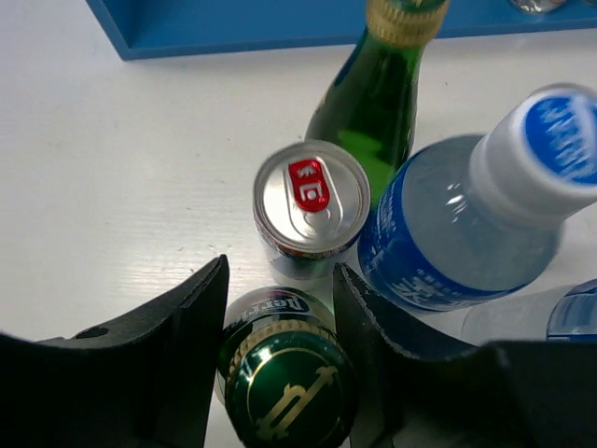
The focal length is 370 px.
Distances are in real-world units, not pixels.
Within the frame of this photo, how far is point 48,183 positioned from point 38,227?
0.124ft

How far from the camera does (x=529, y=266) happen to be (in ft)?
0.384

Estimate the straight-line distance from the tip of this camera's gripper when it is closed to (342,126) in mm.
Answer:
79

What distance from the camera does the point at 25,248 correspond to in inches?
11.07

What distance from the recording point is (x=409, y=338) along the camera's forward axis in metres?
0.074

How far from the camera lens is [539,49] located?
34.9 centimetres

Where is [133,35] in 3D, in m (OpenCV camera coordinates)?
(-0.149, -0.174, 0.329)

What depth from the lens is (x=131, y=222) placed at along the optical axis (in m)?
0.289

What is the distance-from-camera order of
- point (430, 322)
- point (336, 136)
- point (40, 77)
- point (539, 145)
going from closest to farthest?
point (539, 145), point (336, 136), point (430, 322), point (40, 77)

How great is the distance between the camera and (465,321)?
273mm

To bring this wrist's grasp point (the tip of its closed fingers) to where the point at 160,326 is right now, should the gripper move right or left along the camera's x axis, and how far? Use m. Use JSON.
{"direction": "left", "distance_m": 0.024}

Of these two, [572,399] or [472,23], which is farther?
[472,23]

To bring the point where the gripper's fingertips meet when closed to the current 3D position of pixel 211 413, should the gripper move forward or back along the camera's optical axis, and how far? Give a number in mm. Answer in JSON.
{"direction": "forward", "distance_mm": 101}

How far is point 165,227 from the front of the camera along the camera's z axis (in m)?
0.288

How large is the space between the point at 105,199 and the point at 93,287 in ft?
0.232

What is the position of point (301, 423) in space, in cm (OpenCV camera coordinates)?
(0.1, 4.5, 8.4)

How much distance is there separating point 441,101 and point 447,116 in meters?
0.016

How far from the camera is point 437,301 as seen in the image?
0.470 feet

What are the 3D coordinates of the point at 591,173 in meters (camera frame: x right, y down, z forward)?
(0.066, -0.012, 0.081)

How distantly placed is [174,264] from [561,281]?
0.302 meters

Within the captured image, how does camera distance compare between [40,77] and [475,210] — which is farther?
[40,77]

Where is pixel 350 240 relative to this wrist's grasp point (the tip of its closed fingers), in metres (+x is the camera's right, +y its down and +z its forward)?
(0.028, -0.012, 0.004)

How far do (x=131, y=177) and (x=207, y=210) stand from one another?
2.81 inches

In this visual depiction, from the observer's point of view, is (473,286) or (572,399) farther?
(473,286)

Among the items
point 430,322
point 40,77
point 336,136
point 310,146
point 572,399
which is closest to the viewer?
point 572,399

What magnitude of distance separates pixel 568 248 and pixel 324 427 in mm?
298

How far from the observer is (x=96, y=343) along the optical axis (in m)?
0.065
